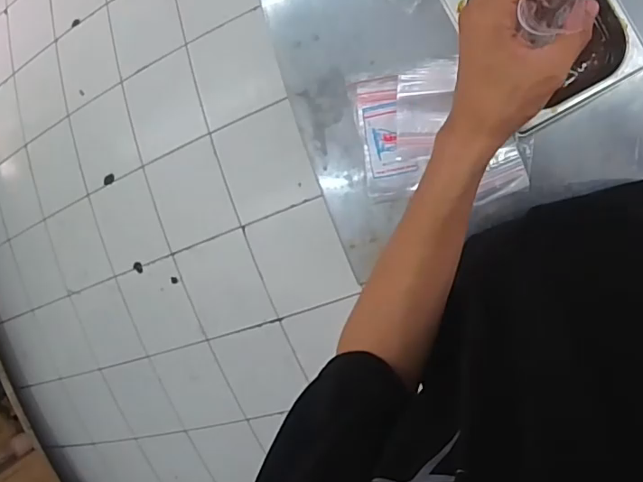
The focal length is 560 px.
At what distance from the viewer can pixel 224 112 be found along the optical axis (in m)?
1.70

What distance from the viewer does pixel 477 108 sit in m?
0.35

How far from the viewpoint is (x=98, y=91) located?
1.87 metres

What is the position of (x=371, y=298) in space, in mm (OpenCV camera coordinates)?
(38, 45, 442)

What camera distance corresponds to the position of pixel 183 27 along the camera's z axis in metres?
1.73

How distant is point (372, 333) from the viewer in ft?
1.46

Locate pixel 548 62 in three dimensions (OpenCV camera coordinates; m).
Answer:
(0.144, -0.116, 0.323)

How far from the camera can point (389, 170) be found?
0.64 meters

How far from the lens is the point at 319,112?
690 mm

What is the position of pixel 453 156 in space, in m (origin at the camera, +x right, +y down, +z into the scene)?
(0.091, -0.059, 0.373)

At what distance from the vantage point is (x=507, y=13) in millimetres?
319

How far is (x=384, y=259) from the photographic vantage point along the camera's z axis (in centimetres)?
43.2
